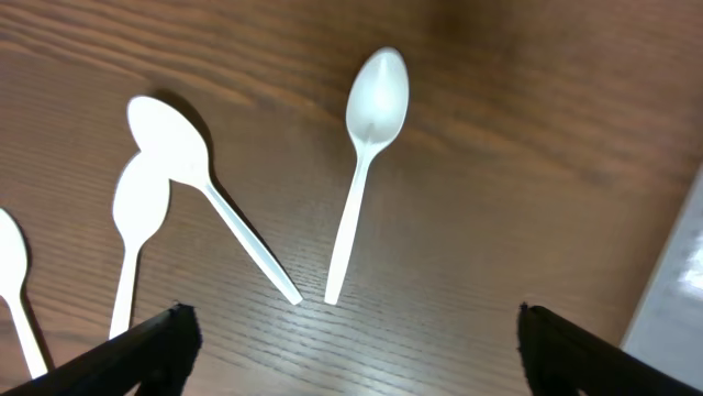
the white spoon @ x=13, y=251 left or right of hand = left
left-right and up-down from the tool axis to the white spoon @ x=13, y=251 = left: 24.1 centimeters, down: 7.1 centimeters
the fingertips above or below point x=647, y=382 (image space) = above
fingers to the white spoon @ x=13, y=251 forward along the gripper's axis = 13.7 centimeters
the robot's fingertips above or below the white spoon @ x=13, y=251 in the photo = below
